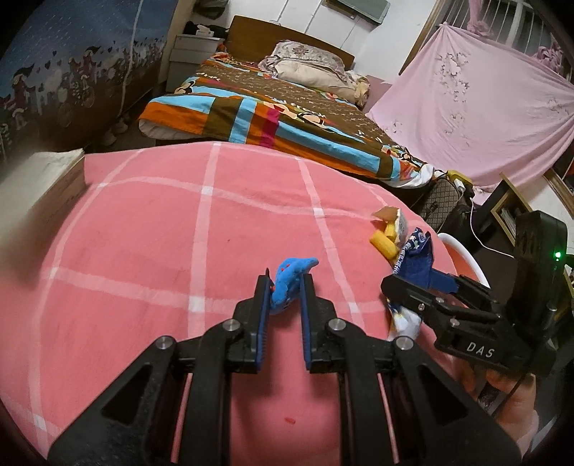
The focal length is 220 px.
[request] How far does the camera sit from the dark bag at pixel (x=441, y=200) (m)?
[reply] 0.794 m.
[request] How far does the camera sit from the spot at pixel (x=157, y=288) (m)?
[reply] 0.109 m.
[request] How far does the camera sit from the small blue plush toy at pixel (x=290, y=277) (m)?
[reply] 0.117 m.
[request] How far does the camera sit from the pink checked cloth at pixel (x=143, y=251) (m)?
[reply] 0.120 m.
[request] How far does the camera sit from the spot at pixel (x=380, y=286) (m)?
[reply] 0.154 m.
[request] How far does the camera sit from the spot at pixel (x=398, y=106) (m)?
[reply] 1.390 m.
